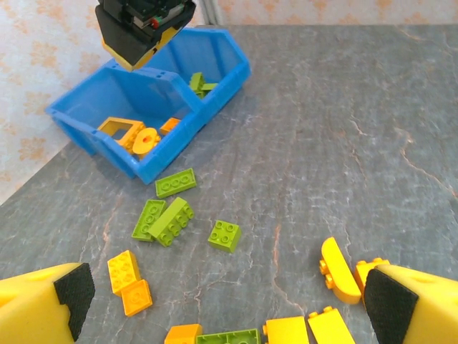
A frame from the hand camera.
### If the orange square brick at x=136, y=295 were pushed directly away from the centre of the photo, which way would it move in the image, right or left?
left

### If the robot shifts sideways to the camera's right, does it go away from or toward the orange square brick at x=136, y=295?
away from

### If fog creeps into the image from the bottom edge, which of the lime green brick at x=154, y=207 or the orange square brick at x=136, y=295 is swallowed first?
the orange square brick

